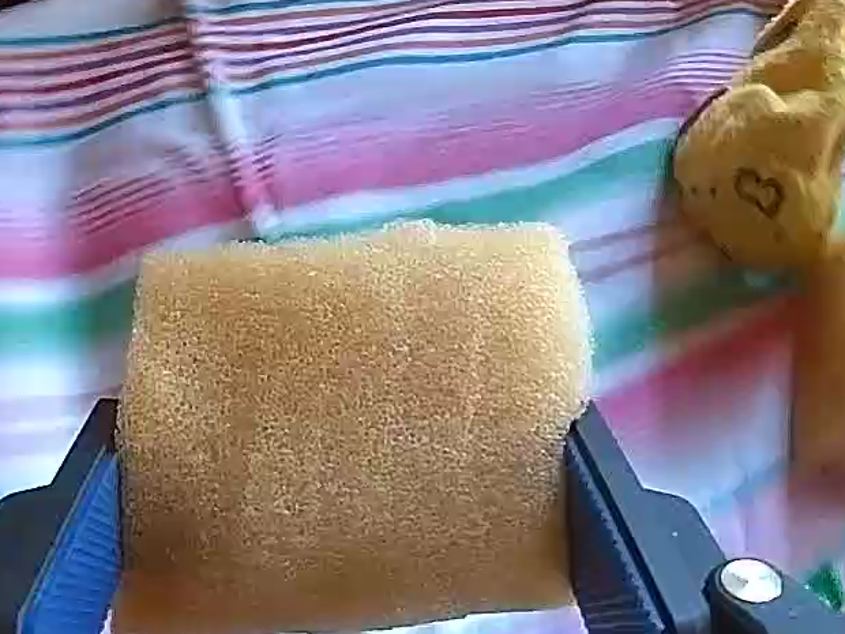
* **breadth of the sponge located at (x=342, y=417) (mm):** 60
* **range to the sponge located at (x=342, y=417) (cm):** 10.8
